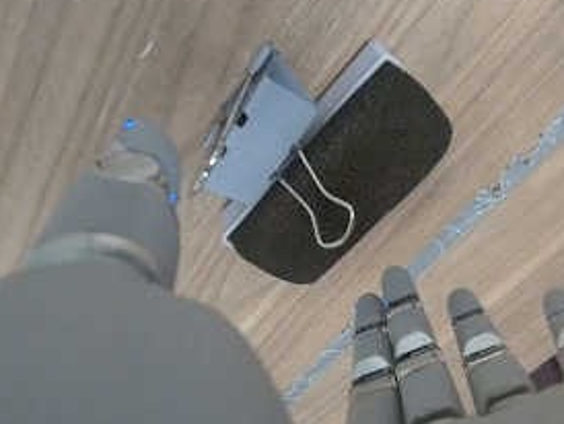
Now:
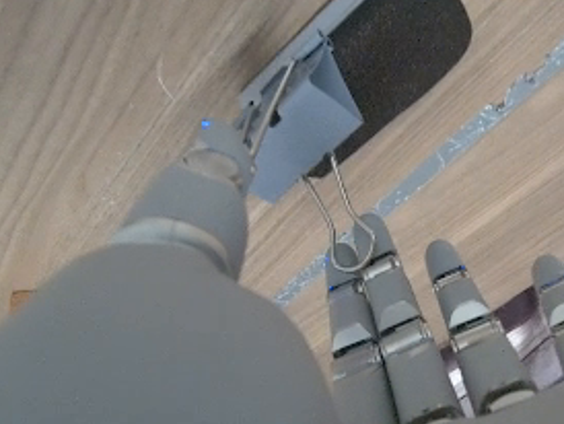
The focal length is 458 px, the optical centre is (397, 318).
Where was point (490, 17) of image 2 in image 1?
[475, 107]
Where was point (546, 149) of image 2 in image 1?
[552, 222]
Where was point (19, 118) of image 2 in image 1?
[2, 261]
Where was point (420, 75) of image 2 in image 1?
[402, 176]
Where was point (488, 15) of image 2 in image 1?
[472, 105]
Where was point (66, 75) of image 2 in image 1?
[45, 216]
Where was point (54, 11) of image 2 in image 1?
[26, 161]
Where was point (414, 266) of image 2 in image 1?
hidden
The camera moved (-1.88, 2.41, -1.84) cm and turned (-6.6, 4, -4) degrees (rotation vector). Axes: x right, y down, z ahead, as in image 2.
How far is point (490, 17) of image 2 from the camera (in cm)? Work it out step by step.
In image 1: (475, 107)
Lens distortion: small, but non-square pixels can throw off triangulation
Depth by eye ≈ 24.5 cm
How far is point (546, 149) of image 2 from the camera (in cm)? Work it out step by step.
In image 1: (552, 222)
Lens distortion: small, but non-square pixels can throw off triangulation
Depth by eye ≈ 35.0 cm
